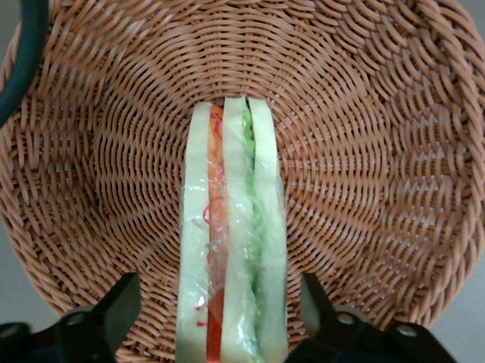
- nearest to tool tip (the basket at (x=380, y=150) vs the sandwich at (x=230, y=241)): sandwich
